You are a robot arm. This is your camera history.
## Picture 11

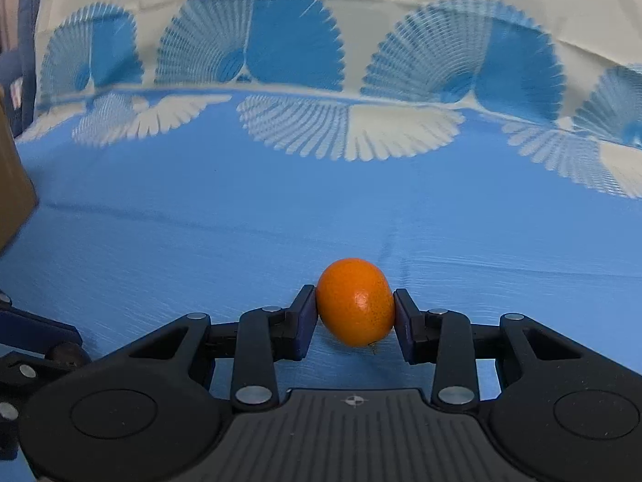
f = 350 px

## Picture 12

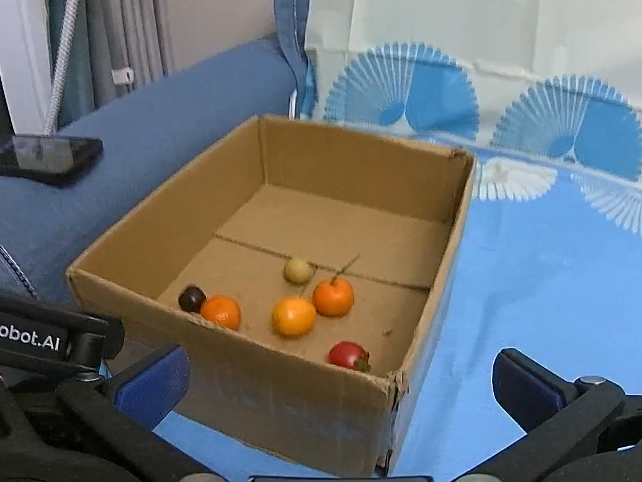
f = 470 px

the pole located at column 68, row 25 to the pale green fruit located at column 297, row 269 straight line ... 67.8 cm
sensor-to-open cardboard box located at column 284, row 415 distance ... 31.4 cm
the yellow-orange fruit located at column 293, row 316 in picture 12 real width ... 4.0 cm
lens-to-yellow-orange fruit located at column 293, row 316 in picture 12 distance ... 40.8 cm
